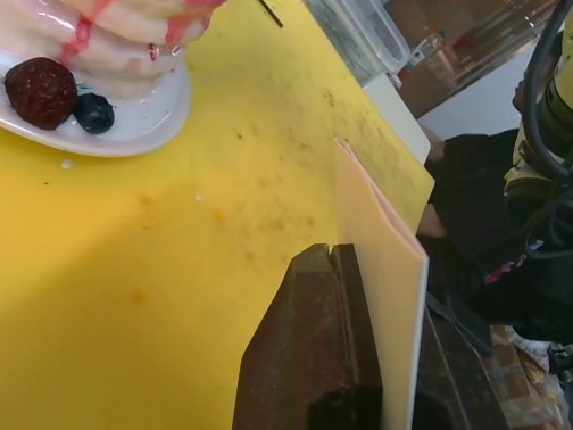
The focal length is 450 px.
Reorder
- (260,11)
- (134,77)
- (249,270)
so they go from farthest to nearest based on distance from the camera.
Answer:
(260,11) > (249,270) > (134,77)

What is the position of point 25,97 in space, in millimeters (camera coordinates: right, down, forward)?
(-76, -34, 133)

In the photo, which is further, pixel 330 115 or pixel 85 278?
pixel 330 115

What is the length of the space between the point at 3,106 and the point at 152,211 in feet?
0.190

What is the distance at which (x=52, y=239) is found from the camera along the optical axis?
0.136m

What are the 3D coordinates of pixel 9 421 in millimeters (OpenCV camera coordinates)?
(-65, 48, 106)

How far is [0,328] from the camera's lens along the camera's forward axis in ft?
0.373

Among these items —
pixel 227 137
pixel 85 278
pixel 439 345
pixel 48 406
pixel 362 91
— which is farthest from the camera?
pixel 362 91

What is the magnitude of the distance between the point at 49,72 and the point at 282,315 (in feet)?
0.373

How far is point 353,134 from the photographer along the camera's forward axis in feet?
1.232

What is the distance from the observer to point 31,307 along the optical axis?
0.121 m

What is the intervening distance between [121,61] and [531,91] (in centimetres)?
19.4

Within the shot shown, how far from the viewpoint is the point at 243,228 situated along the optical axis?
0.207 metres

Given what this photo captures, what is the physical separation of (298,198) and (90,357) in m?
0.153

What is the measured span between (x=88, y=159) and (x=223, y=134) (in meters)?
0.083

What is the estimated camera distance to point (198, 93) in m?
0.231

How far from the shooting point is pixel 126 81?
163 millimetres

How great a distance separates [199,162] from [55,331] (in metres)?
0.103

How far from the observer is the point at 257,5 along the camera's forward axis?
351 millimetres

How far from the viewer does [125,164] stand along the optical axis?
0.173m

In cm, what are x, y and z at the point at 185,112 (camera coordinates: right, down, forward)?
(-4.3, -4.5, 19.7)

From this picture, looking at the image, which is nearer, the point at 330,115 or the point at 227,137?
the point at 227,137

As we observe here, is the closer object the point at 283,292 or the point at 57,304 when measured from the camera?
the point at 283,292
